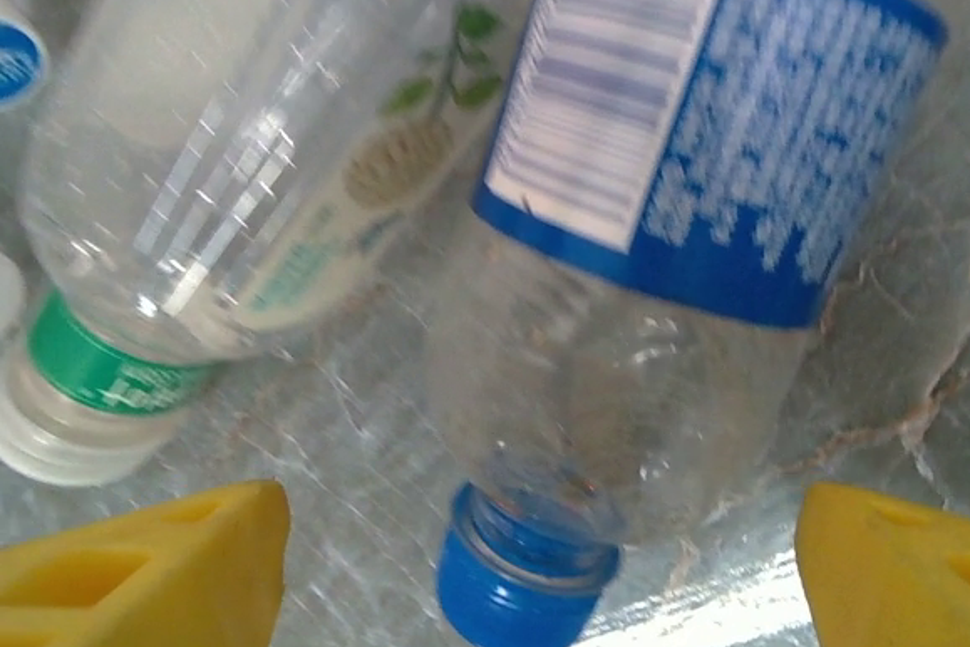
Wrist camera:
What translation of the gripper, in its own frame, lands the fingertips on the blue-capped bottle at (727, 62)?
2.0 centimeters to the right; 6.1 centimeters up; 0.6 centimeters forward.
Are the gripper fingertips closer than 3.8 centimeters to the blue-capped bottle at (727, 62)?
Nope.
